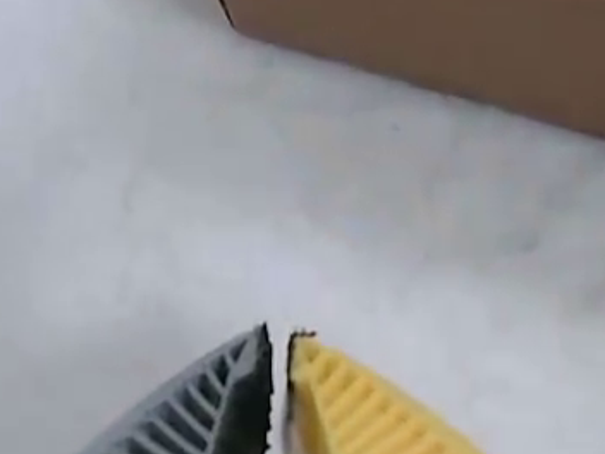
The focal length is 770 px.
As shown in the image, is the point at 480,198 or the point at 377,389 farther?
the point at 480,198

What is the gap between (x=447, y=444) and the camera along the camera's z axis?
0.342 ft

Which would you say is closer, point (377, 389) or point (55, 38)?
point (377, 389)

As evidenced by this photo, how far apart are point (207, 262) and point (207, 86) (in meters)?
0.043

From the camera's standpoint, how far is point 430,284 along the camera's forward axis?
0.527 ft

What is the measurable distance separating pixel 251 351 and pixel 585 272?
7.4 cm

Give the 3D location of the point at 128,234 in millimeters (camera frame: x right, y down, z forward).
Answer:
(-39, 2, 173)

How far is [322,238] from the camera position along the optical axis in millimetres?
167

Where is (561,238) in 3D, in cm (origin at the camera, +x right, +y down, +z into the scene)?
(5.4, 0.2, 16.0)

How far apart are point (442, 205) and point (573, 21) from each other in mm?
53

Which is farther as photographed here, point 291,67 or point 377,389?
point 291,67

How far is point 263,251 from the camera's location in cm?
16.8

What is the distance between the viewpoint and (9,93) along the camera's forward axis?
18.8 cm

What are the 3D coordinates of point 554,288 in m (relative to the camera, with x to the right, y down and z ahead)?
(0.051, 0.012, 0.157)

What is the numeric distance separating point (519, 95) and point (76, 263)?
101mm

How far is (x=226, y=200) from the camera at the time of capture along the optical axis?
0.566 feet

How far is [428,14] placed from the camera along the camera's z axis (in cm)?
13.8

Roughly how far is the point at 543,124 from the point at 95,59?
0.349 feet

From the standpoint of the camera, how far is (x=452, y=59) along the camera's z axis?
0.151 metres

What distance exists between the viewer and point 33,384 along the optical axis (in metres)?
0.165

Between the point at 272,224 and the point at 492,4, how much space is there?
67 millimetres
